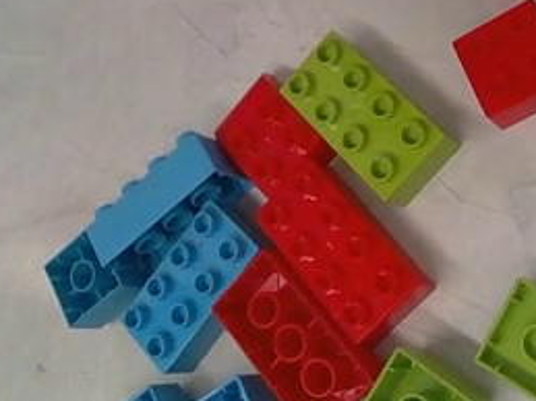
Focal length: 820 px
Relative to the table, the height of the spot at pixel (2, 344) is 0 mm.
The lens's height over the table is 281 mm.
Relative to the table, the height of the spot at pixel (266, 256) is 21 mm.
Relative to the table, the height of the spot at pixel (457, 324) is 0 mm.
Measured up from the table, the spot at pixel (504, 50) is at 18 mm.
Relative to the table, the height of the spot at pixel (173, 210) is 23 mm.
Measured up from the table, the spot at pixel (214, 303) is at 23 mm.
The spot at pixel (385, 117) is 22 mm above the table.
